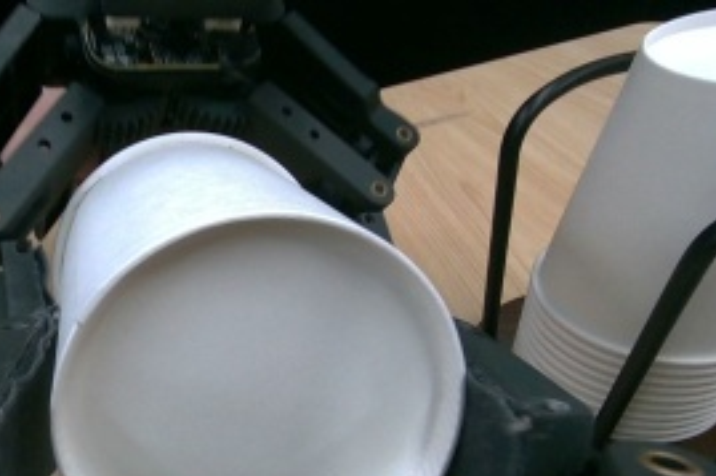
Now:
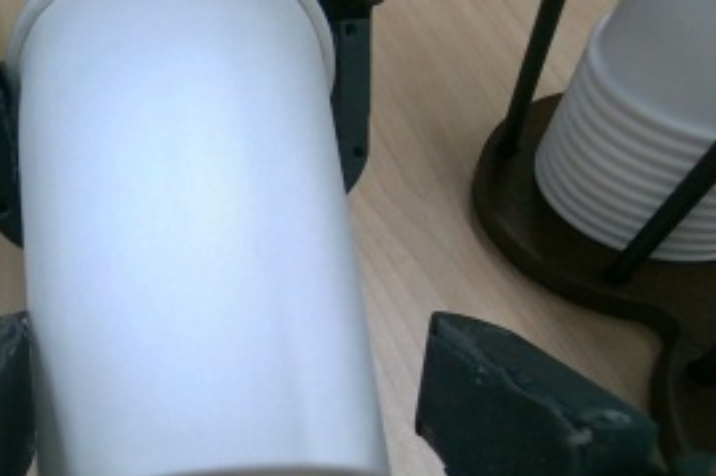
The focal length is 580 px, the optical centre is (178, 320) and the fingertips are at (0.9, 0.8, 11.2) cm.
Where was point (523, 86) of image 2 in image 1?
[491, 289]
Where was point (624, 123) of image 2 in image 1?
[566, 338]
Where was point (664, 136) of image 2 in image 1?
[598, 352]
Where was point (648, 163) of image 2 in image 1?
[590, 369]
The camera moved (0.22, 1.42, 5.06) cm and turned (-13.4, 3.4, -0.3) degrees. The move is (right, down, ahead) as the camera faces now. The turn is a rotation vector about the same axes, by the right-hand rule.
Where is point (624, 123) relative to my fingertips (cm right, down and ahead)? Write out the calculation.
Same point in image 1: (566, 338)
Lens distortion: small
With the camera's turn undone = (566, 338) rotated by (13.4, -3.4, 0.3) degrees = (525, 204)
Parallax in x = 525 - 624 = -99 px
Pixels from centre = 525 - 178 = 347 px
Depth = (focal length * move right - pixels from centre * move ahead) / parallax = (580 * 0.22 - 347 * 5.06) / (-99) = (127.6 - 1755.82) / (-99) = -1628.22 / (-99) = 16.4 cm
Right of the camera = (x - centre x) * depth / focal length = (624 - 178) * 16.4 / 580 = 12.6 cm
Down from the camera = (y - centre y) * depth / focal length = (123 - 320) * 16.4 / 580 = -5.6 cm
From the fingertips = (right, down, depth) - fingertips = (12.6, -5.6, 16.4) - (0.9, 0.8, 11.2) = (11.7, -6.4, 5.2) cm
Between the fingers? no
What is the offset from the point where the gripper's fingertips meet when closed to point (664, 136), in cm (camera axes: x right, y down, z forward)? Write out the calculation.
Same point in image 1: (598, 352)
Lens distortion: small
With the camera's turn undone = (598, 352) rotated by (13.4, -3.4, 0.3) degrees = (553, 219)
Parallax in x = 553 - 664 = -111 px
Pixels from centre = 553 - 178 = 375 px
Depth = (focal length * move right - pixels from centre * move ahead) / parallax = (580 * 0.22 - 375 * 5.06) / (-111) = (127.6 - 1897.5) / (-111) = -1769.9 / (-111) = 15.9 cm
Right of the camera: about 13.5 cm
Down from the camera: about -5.1 cm
From the fingertips = (right, down, depth) - fingertips = (13.5, -5.1, 15.9) - (0.9, 0.8, 11.2) = (12.6, -5.9, 4.7) cm
Between the fingers? no
